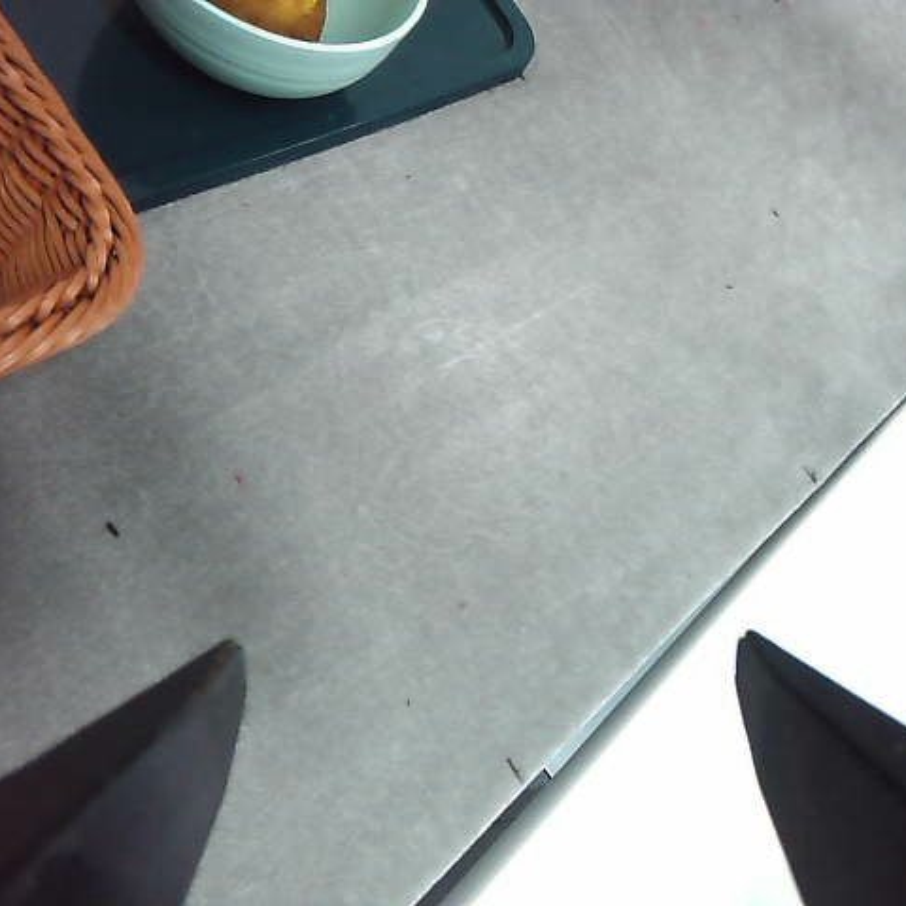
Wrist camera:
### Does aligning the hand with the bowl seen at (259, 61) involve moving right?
nope

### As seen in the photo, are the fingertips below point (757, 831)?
nope

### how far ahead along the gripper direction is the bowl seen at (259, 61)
9.2 inches

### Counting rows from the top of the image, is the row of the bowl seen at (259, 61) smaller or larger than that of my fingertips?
smaller

